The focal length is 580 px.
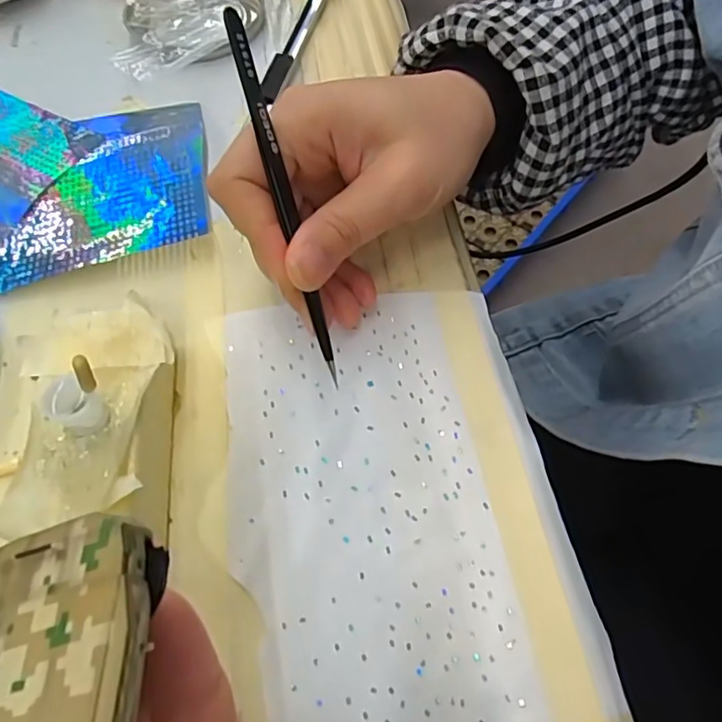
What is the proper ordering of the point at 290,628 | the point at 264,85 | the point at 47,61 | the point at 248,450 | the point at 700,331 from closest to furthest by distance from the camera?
the point at 290,628 < the point at 248,450 < the point at 700,331 < the point at 264,85 < the point at 47,61

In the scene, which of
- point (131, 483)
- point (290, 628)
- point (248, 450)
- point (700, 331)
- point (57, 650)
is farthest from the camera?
point (700, 331)

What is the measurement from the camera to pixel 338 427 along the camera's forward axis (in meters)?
0.217

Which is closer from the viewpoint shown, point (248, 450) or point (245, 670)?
point (245, 670)

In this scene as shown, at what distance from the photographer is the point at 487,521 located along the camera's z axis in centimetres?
20.0

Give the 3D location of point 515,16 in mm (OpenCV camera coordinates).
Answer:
(68, -152, 235)

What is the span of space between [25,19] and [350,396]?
315 mm

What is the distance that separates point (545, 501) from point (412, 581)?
0.053 meters

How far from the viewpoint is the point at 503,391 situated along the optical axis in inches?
8.73

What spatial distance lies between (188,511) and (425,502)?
8.0cm

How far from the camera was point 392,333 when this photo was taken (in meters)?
0.232

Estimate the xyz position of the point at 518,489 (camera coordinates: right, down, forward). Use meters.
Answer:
(0.055, 0.042, 0.205)

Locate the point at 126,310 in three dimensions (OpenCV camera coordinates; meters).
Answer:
(-0.081, -0.019, 0.204)

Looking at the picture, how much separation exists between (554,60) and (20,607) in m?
0.247

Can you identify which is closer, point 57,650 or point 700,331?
point 57,650

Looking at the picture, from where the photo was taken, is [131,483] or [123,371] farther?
[123,371]

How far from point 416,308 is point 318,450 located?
7.0 centimetres

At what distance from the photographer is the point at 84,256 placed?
247mm

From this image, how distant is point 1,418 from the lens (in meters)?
0.226

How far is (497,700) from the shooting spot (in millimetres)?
180

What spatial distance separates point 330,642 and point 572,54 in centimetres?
24.1

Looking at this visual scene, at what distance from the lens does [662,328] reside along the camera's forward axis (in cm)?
27.5

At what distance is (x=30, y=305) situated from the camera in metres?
0.243
